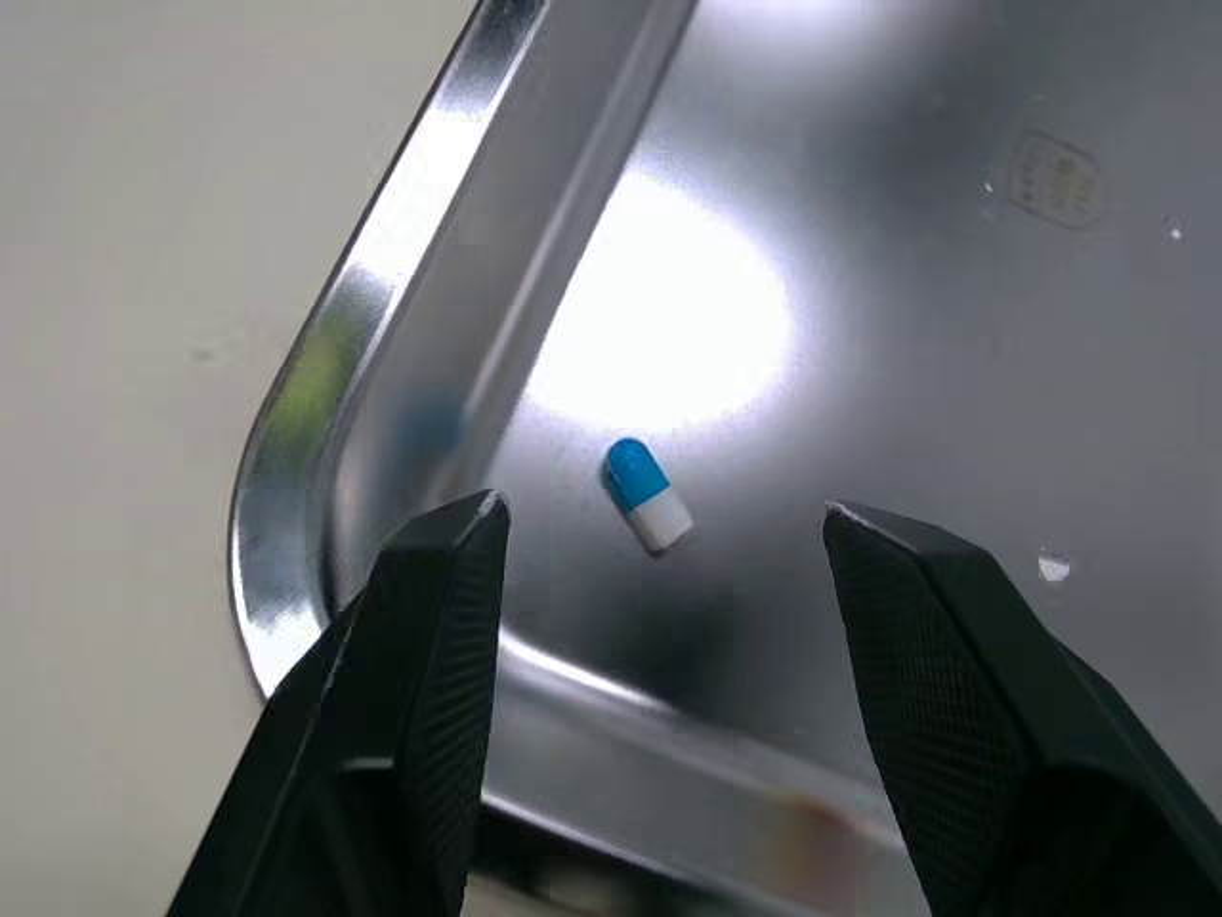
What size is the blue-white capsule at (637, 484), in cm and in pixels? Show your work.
True size ≈ 1.9 cm
Endpoints: (612, 444), (674, 541)
Apparent size = √((674 - 612)² + (541 - 444)²) = 115 px
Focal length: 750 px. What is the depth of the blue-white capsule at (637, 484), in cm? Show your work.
Depth = focal length · true size / apparent size = 750 · 1.9 / 115 = 12.4 cm
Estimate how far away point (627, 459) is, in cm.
12.3
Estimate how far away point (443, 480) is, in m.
0.12
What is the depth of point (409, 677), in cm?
6.3
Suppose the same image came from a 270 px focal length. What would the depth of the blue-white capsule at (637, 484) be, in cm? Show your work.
Depth = focal length · true size / apparent size = 270 · 1.9 / 115 = 4.5 cm
